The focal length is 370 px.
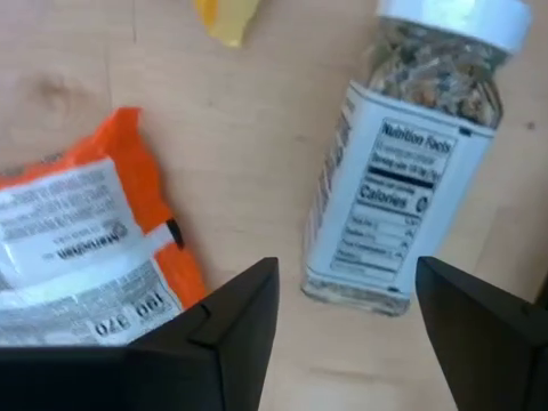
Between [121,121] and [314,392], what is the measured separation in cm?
17.3

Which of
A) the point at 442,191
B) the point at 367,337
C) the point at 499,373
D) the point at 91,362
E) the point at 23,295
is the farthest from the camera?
the point at 367,337

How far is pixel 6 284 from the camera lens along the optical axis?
0.143 metres

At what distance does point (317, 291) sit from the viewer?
13.1 centimetres

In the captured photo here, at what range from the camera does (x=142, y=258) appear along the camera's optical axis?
0.147 m

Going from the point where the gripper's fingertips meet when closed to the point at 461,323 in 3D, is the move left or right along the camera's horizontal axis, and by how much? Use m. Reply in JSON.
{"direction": "right", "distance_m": 0.019}

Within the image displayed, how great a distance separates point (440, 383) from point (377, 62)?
7.27 inches

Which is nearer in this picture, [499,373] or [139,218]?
[499,373]

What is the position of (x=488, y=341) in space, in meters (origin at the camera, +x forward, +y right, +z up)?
(0.067, 0.041, -0.026)

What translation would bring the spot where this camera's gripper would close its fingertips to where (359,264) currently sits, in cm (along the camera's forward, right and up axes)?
(1.7, 0.8, -0.1)

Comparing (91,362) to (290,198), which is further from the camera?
(290,198)

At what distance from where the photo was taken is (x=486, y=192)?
6.09 inches

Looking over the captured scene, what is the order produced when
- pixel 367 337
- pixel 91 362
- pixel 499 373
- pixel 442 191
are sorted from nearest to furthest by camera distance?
pixel 91 362, pixel 499 373, pixel 442 191, pixel 367 337

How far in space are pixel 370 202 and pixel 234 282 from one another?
5.3 cm

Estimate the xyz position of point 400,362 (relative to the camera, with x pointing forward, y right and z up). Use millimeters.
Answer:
(197, 70, -87)

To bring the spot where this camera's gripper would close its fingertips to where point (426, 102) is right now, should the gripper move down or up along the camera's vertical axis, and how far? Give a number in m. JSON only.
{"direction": "up", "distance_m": 0.049}

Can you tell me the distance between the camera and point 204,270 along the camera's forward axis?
0.179 m

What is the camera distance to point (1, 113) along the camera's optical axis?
0.154 meters

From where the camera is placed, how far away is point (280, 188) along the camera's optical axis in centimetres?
16.0

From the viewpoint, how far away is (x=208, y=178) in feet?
0.526

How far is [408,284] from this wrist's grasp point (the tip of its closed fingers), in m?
0.034

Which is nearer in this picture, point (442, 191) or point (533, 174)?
point (442, 191)

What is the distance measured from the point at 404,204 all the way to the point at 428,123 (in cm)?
2.6

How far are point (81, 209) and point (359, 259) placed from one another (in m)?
0.097

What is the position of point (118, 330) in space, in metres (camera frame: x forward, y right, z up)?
(0.149, -0.060, -0.049)

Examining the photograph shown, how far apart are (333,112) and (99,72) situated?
0.090 m

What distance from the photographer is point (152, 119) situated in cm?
15.1
